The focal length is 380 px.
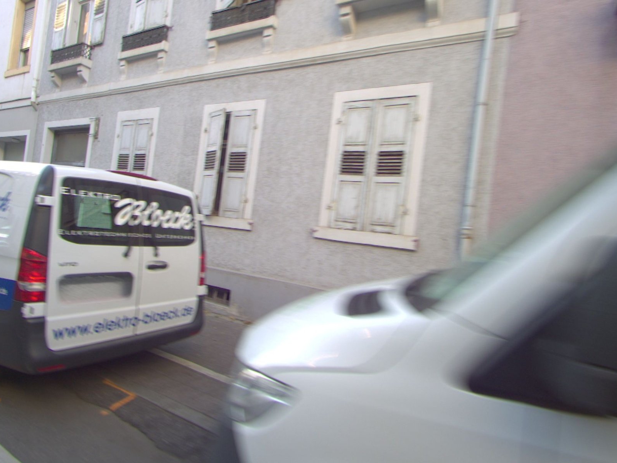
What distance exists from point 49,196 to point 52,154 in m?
8.62

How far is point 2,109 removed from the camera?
10.8 metres

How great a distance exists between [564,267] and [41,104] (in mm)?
11888

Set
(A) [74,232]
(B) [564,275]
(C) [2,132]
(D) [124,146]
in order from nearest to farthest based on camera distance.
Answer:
1. (B) [564,275]
2. (A) [74,232]
3. (D) [124,146]
4. (C) [2,132]

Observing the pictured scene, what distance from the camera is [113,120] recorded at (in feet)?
27.0

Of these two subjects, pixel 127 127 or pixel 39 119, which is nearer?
pixel 127 127

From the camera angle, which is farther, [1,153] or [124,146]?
[1,153]

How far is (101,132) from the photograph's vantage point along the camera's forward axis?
8.39m

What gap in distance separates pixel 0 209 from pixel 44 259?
660mm

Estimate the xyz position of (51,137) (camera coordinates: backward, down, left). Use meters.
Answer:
(-9.67, -2.34, 6.70)

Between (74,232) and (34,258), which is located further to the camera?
(74,232)

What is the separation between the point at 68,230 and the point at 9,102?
1085 centimetres

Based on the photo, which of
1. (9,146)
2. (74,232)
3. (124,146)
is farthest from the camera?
(9,146)

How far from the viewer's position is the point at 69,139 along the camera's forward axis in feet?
31.4

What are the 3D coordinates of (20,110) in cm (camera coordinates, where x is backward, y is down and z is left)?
(-1026, -321, 796)

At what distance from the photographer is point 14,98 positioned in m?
10.6

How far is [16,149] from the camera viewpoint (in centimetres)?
1118

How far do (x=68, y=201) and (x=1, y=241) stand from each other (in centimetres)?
55

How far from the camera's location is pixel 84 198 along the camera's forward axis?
2.86m

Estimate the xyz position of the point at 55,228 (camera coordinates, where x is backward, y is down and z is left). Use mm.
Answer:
(-2722, -17, 1862)

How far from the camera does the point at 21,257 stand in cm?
258

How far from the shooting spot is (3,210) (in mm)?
2822

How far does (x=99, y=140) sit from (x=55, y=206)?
21.7 ft
